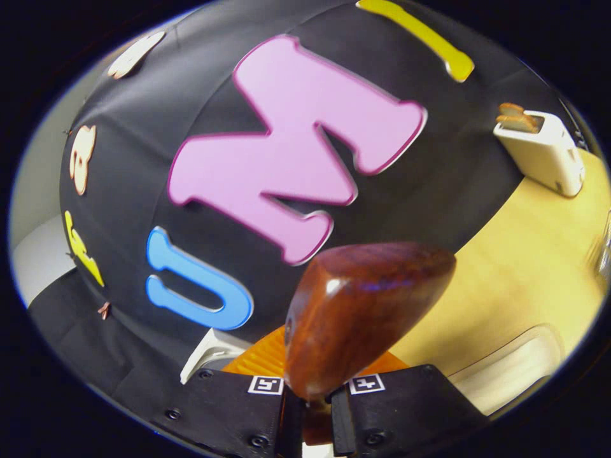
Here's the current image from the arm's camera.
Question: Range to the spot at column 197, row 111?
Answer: 23.9 centimetres

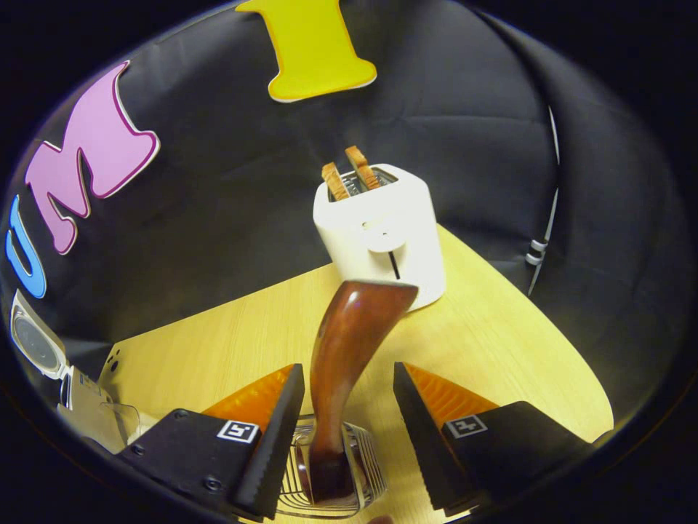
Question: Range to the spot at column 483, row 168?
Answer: 33.5 centimetres

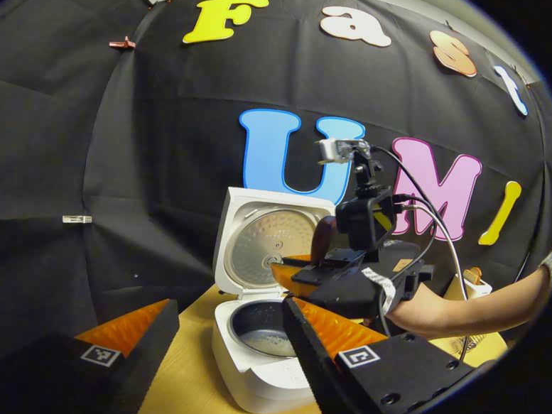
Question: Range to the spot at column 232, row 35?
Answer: 52.0 centimetres

